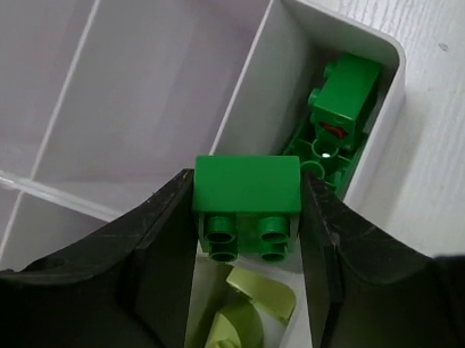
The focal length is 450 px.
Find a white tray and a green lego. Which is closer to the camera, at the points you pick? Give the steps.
White tray: at (85, 57), depth ≈ 15.4 cm
Green lego: at (247, 196), depth ≈ 12.8 cm
Comparison: 12.8 < 15.4
Closer to the camera: green lego
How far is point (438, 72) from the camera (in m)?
0.22
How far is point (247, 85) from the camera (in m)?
0.16
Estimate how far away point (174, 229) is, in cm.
10.6
